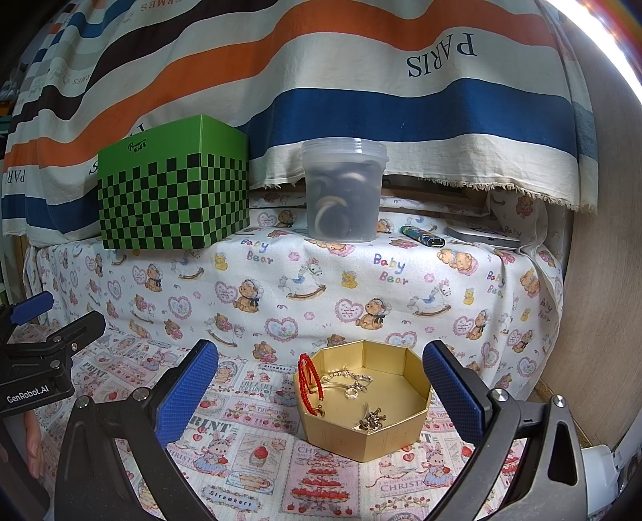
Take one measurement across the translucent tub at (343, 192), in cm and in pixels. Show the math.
Actual size ≈ 7.8 cm
Edge pixels: (305, 188), (381, 192)
Apparent size = √((381 − 305)² + (192 − 188)²) = 76 px
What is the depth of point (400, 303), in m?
0.24
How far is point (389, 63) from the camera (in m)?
0.22
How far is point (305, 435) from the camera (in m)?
0.17
